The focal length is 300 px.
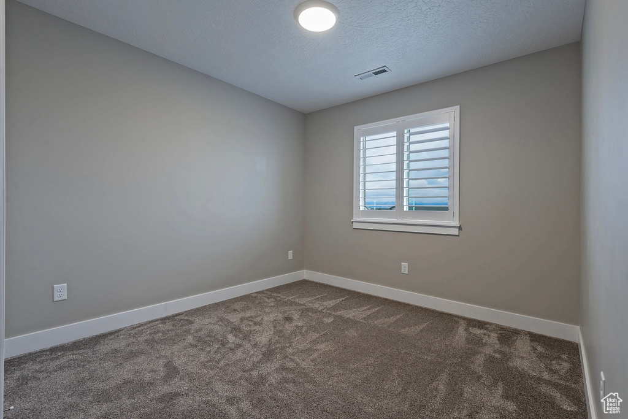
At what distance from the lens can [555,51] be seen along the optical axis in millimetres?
2580

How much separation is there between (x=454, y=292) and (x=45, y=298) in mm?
3636

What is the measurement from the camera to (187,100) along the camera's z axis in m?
3.12

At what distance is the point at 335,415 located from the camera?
1.58m

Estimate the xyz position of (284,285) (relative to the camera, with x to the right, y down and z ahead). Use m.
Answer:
(-0.41, 1.06, 4.14)

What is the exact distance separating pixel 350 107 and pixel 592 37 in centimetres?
257

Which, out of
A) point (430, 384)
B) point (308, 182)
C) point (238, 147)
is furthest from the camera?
point (308, 182)

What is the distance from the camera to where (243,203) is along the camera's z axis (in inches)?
145

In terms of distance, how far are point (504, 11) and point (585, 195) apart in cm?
143

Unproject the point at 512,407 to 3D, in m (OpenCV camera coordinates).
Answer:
(1.11, 1.10, 1.66)

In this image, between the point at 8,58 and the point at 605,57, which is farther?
the point at 8,58

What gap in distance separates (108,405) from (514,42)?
387 cm

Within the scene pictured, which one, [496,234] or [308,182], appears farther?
[308,182]

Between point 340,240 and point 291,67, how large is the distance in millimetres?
2246

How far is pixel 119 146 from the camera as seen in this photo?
2.63 metres

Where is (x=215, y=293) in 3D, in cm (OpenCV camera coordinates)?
(-112, 95, 338)

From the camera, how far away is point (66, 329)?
236cm

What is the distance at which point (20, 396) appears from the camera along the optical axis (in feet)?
5.61

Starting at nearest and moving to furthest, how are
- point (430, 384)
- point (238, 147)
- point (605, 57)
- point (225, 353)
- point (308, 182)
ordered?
point (605, 57)
point (430, 384)
point (225, 353)
point (238, 147)
point (308, 182)

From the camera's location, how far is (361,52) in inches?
107

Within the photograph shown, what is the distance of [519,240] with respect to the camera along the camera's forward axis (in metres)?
2.74

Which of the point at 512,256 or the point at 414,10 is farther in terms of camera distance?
the point at 512,256

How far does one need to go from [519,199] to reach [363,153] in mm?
1792
